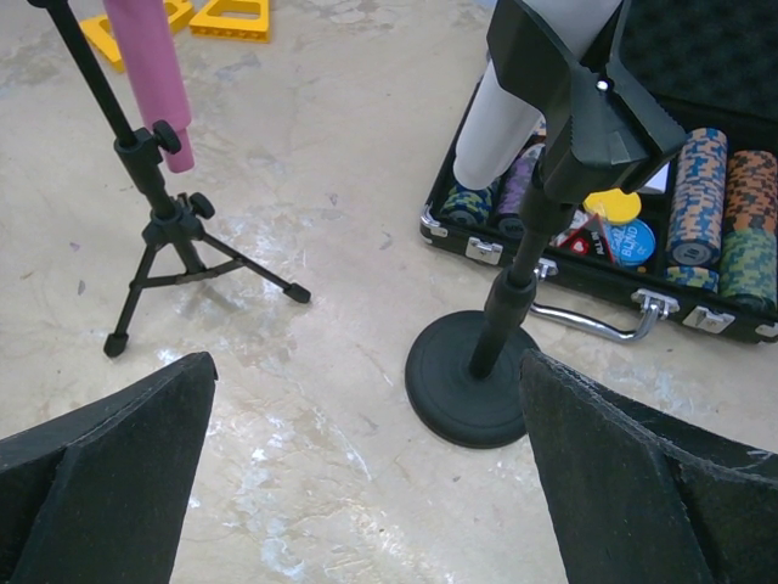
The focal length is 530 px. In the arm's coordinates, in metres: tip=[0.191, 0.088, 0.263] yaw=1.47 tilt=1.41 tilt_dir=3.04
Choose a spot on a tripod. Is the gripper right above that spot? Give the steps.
Tripod: pixel (175, 228)
Spot straight below the gripper: (378, 545)
Error right in the image ≈ -0.141 m
Error up in the image ≈ 0.195 m
Image right, in the arm's axes = (cos(yaw), sin(yaw)) = (cos(1.47), sin(1.47)) = (0.101, 0.995)
Image up, in the arm's axes = (-sin(yaw), cos(yaw)) = (-0.995, 0.101)
Move = error right * image right + error up * image up = -0.141 * (0.101, 0.995) + 0.195 * (-0.995, 0.101) = (-0.208, -0.121) m
Goal = tip + move = (0.191, 0.088) + (-0.208, -0.121) = (-0.017, -0.033) m
Distance to move = sqrt((-0.208)^2 + (-0.121)^2) = 0.241 m
Lined up (within 0.02 m)? 0.241 >= 0.02, so no
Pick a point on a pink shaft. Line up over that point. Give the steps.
Pink shaft: pixel (139, 24)
Spot straight below the gripper: (378, 545)
Error right in the image ≈ -0.132 m
Error up in the image ≈ 0.244 m
Image right, in the arm's axes = (cos(yaw), sin(yaw)) = (cos(1.47), sin(1.47)) = (0.101, 0.995)
Image up, in the arm's axes = (-sin(yaw), cos(yaw)) = (-0.995, 0.101)
Move = error right * image right + error up * image up = -0.132 * (0.101, 0.995) + 0.244 * (-0.995, 0.101) = (-0.256, -0.107) m
Goal = tip + move = (0.191, 0.088) + (-0.256, -0.107) = (-0.065, -0.019) m
Distance to move = sqrt((-0.256)^2 + (-0.107)^2) = 0.277 m
Lined up before the move (within 0.02 m)? 0.277 >= 0.02, so no
